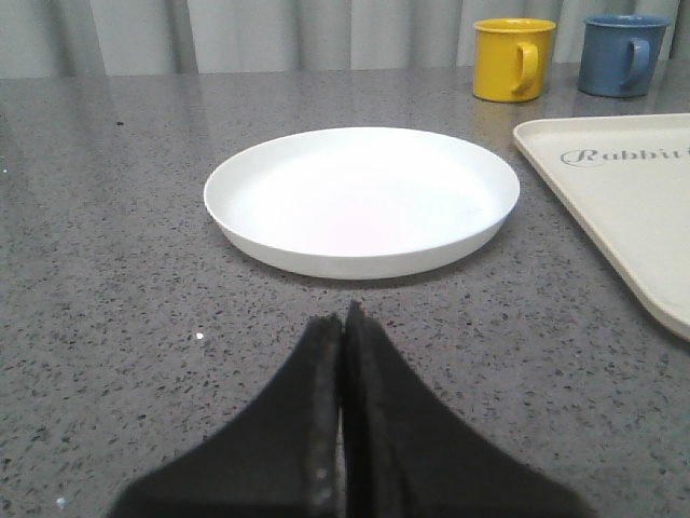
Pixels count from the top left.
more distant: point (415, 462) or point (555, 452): Point (555, 452)
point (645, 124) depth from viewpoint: 43cm
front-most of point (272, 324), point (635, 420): Point (635, 420)
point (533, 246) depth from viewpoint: 28cm
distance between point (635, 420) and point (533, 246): 12cm
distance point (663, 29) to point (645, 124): 14cm
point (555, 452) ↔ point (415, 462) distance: 13cm
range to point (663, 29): 50cm
